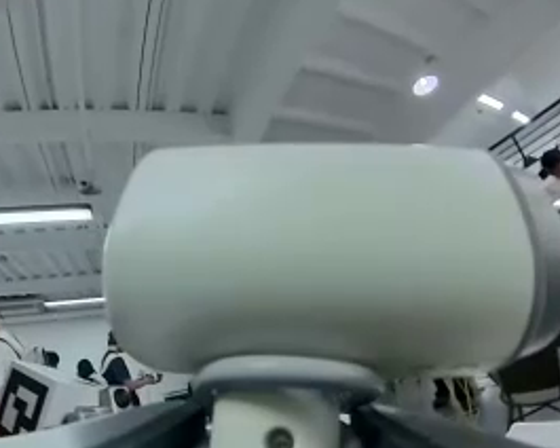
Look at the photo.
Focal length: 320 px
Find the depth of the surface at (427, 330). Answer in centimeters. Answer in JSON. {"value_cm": 6.9}
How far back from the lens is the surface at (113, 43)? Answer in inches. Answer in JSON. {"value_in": 63.1}
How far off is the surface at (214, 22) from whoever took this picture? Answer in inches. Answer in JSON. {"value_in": 65.5}
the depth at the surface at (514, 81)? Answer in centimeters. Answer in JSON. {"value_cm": 500.3}
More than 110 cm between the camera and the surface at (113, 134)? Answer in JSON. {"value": true}
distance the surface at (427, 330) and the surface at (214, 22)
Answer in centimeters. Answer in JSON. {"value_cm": 202.8}
